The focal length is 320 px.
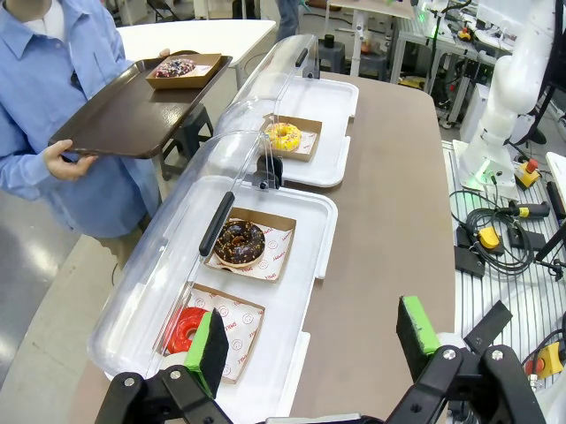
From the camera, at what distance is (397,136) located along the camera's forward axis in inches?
31.50

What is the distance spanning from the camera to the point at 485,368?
0.295 feet

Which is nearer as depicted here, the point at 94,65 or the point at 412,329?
the point at 412,329

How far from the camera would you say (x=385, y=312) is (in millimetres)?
506

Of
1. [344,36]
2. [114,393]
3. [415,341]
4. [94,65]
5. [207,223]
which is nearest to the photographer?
[114,393]

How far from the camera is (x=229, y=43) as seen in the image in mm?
1226

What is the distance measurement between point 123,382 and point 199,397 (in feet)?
0.106

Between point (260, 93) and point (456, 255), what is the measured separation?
0.602 m

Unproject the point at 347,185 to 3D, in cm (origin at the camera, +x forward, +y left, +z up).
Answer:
(68.6, -14.1, 6.8)

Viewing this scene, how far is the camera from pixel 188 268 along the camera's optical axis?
14.13 inches

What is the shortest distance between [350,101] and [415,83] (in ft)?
6.391

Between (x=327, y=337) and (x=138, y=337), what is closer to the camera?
(x=138, y=337)

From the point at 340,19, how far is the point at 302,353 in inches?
178.24

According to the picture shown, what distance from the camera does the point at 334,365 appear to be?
1.486ft

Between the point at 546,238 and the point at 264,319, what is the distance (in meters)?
0.888

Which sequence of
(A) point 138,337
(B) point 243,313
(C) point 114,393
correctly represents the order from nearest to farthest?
(C) point 114,393 → (A) point 138,337 → (B) point 243,313

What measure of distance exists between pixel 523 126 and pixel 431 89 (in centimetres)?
80.9

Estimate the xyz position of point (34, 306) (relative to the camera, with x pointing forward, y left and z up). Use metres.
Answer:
(1.358, 1.380, -0.506)

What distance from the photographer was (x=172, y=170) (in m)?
1.961

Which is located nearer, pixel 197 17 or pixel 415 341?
pixel 415 341

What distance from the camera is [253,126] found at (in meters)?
0.532

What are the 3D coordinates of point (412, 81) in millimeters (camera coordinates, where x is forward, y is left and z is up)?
(2385, -1099, 1136)

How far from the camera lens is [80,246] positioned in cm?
162.4
